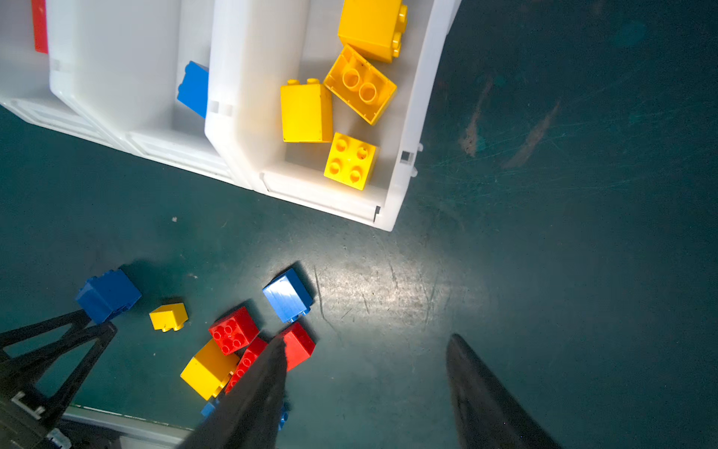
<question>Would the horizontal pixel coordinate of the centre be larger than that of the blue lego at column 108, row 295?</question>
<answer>yes</answer>
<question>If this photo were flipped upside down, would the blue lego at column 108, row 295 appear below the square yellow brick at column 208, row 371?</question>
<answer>yes</answer>
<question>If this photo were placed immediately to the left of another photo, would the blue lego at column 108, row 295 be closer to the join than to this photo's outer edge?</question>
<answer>no</answer>
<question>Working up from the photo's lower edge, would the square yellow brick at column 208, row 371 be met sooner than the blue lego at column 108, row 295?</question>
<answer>yes</answer>
